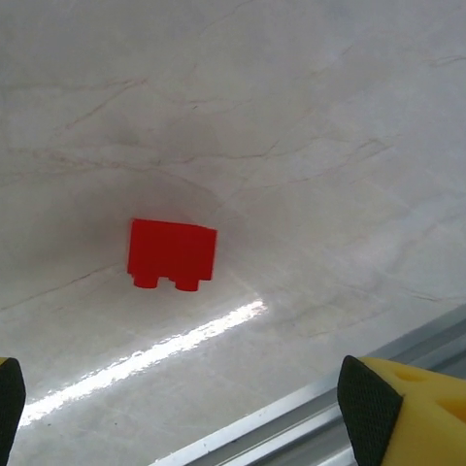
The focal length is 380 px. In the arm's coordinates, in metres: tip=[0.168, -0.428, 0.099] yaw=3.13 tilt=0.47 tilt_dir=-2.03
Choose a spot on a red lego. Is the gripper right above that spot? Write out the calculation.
Red lego: pixel (172, 252)
Spot straight below the gripper: (141, 309)
Offset right in the picture ≈ 0.008 m
Offset up in the picture ≈ 0.028 m
Picture right, in the arm's axes = (cos(yaw), sin(yaw)) = (cos(3.13), sin(3.13)) = (-1.000, 0.012)
Picture up, in the arm's axes = (-sin(yaw), cos(yaw)) = (-0.012, -1.000)
Move = offset right × picture right + offset up × picture up = 0.008 × (-1.000, 0.012) + 0.028 × (-0.012, -1.000) = (-0.008, -0.028) m
Goal = tip + move = (0.168, -0.428) + (-0.008, -0.028) = (0.160, -0.456) m
Length of the move = √((-0.008)² + (-0.028)²) = 0.029 m
Lined up (within 0.02 m)? 0.029 ≥ 0.02, so no
